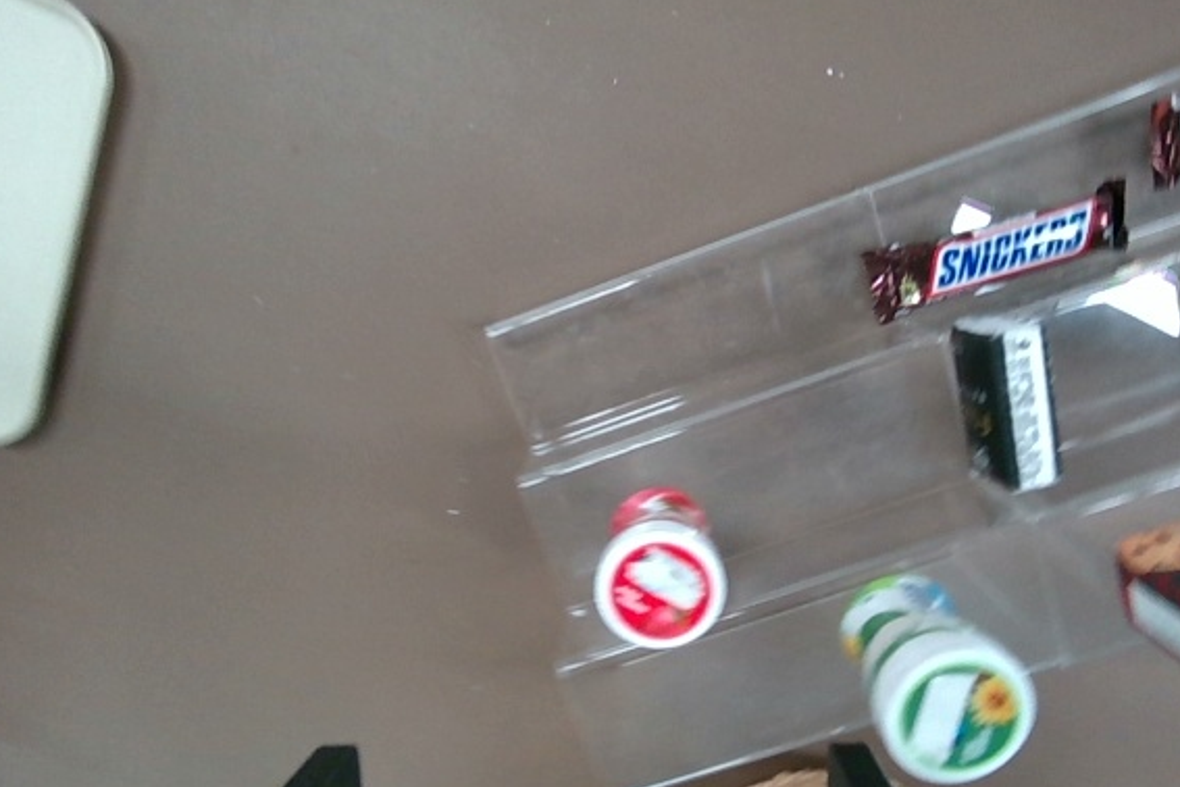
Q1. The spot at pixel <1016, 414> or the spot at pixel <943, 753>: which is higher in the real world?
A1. The spot at pixel <943, 753>.

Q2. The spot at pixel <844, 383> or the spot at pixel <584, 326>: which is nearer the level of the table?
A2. The spot at pixel <584, 326>.

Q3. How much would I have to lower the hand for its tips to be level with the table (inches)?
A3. ~14.1 inches.

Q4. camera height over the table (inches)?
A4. ~19.5 inches.

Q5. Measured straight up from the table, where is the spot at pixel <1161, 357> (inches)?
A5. ~0.6 inches.

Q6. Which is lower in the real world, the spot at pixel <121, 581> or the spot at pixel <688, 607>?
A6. The spot at pixel <121, 581>.

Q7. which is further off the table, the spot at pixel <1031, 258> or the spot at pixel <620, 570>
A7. The spot at pixel <620, 570>.

